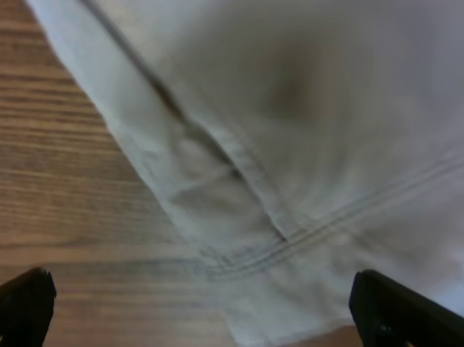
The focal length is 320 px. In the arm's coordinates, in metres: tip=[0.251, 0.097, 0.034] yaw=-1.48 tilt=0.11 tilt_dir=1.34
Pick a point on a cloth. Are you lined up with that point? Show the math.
Cloth: pixel (310, 112)
Where the gripper would land: (213, 210)
Gap right in the picture: about 0.035 m
Gap up in the picture: about 0.043 m
Picture right, in the arm's axes = (cos(yaw), sin(yaw)) = (cos(-1.48), sin(-1.48)) = (0.091, -0.996)
Picture up, in the arm's axes = (-sin(yaw), cos(yaw)) = (0.996, 0.091)
Move = gap right * picture right + gap up * picture up = 0.035 * (0.091, -0.996) + 0.043 * (0.996, 0.091) = (0.046, -0.031) m
Goal = tip + move = (0.251, 0.097) + (0.046, -0.031) = (0.297, 0.066) m
Distance to move = sqrt(0.046^2 + (-0.031)^2) = 0.055 m
Lined up (within 0.02 m)? 0.055 >= 0.02, so no
